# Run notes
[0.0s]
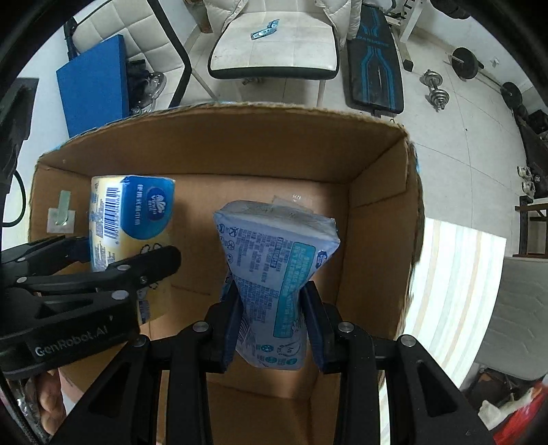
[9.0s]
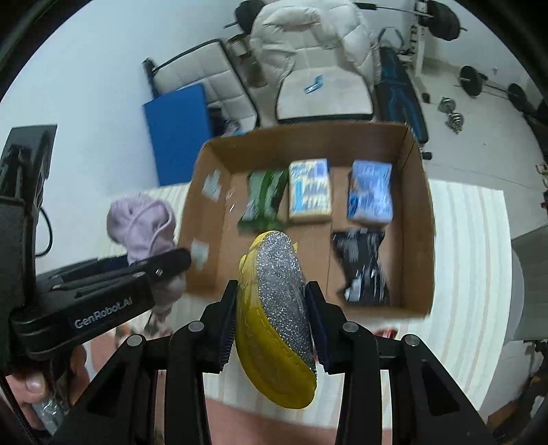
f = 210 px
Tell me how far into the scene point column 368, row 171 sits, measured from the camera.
280 mm
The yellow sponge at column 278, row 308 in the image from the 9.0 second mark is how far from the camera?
92 mm
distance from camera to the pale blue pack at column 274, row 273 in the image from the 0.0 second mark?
92 mm
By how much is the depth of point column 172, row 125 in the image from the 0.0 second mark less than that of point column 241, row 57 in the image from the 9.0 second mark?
1093 mm
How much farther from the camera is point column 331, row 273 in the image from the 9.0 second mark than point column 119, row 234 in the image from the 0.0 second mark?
214 mm
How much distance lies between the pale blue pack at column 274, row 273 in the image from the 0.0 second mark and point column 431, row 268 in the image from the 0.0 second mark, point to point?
192 mm
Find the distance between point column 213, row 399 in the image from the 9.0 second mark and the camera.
311 mm
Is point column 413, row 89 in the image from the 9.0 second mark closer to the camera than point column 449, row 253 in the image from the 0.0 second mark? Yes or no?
no
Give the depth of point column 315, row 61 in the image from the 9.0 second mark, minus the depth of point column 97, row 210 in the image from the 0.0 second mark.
671 mm
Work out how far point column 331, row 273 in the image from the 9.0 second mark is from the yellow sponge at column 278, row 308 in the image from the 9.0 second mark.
230 mm
